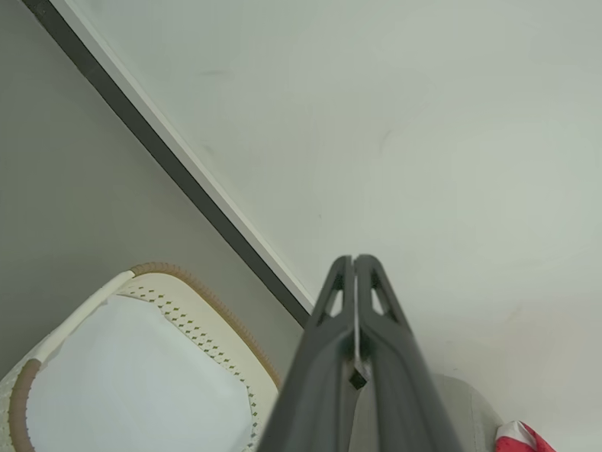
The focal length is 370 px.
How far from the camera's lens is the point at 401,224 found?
2.096 feet

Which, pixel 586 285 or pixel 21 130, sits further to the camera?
pixel 586 285

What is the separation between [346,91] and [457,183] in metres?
0.23

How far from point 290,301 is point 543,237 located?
0.50 metres

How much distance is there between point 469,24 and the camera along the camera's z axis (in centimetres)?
45.5

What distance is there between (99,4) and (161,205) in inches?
12.02

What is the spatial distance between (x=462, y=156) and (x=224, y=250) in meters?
0.47

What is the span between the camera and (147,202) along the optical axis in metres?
0.65

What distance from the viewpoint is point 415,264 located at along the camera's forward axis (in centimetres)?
67.7

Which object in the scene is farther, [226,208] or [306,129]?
[226,208]

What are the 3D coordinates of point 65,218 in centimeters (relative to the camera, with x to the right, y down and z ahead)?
(-31.1, -0.9, 53.0)

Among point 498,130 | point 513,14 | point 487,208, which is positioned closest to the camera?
point 513,14

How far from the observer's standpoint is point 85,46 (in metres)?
0.60

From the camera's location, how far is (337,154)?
60.1cm

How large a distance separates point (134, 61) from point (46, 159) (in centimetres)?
19.8

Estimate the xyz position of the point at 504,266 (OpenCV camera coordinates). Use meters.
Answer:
(0.367, 0.072, 0.628)

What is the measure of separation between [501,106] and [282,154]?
341 mm

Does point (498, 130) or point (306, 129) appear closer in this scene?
point (498, 130)

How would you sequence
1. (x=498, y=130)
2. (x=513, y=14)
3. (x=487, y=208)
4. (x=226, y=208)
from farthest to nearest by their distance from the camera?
(x=226, y=208) > (x=487, y=208) > (x=498, y=130) > (x=513, y=14)

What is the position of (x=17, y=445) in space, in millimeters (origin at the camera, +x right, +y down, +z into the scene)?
(-206, 160, 281)

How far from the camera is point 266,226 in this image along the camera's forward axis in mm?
718

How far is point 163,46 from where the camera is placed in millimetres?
583

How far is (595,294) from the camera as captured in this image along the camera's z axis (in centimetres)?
60.9
